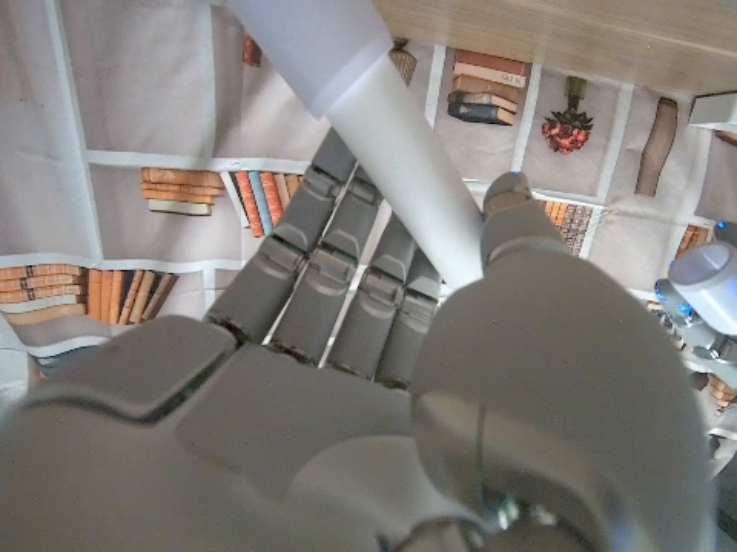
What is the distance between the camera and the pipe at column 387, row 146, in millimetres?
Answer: 102 millimetres
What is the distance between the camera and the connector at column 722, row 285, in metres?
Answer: 0.199 metres
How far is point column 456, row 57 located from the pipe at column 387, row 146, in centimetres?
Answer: 53.3 centimetres
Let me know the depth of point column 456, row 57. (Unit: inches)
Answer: 21.2 inches
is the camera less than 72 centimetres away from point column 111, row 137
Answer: yes
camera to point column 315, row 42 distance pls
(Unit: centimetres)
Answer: 8.9 centimetres
